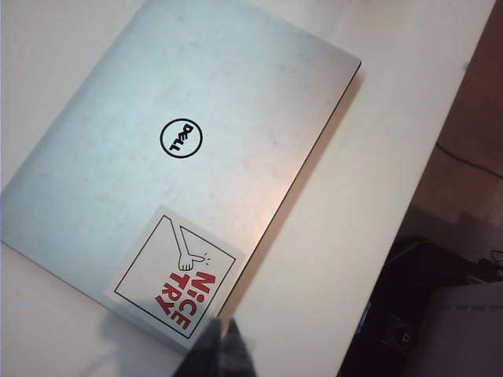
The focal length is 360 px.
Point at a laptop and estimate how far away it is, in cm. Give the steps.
Position in the image: (145, 199)
Edge pixels: (76, 92), (276, 209)
Size in pixels = sqrt((276 - 76)^2 + (209 - 92)^2) = 232 px
Actual size ≈ 22.4 cm
Depth = focal length * actual size / size in pixels = 360 * 22.4 / 232 = 34.8 cm
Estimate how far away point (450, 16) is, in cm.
39.7
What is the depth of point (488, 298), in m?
0.665
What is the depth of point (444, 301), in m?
0.809
